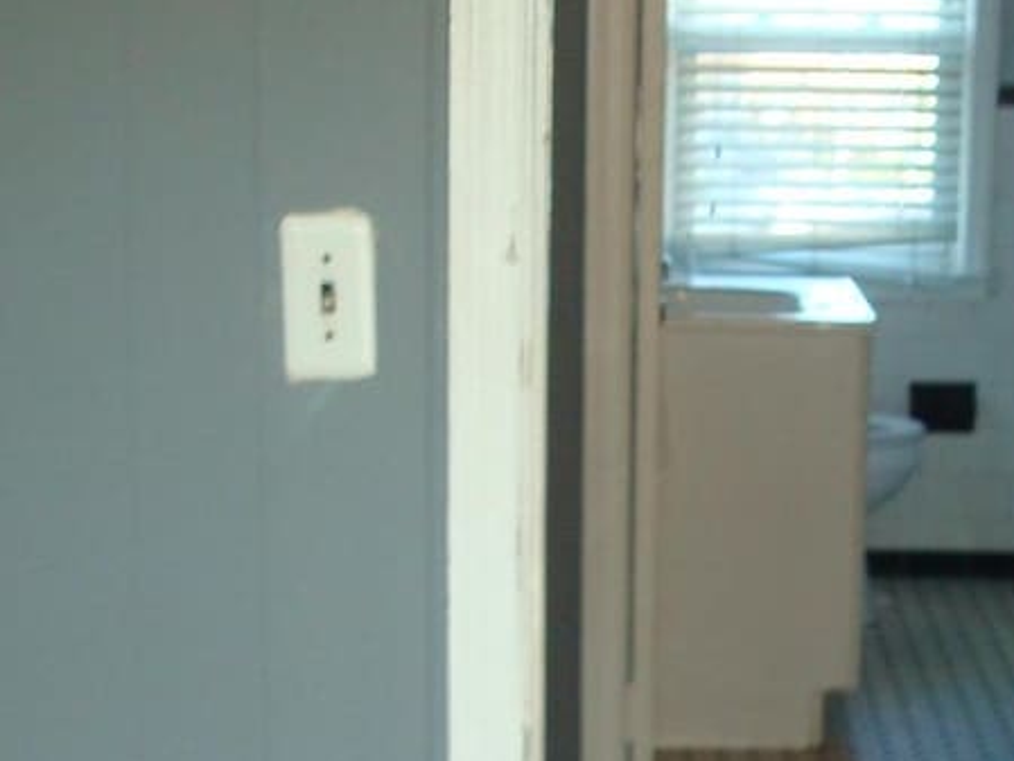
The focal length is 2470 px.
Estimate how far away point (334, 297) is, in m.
1.88
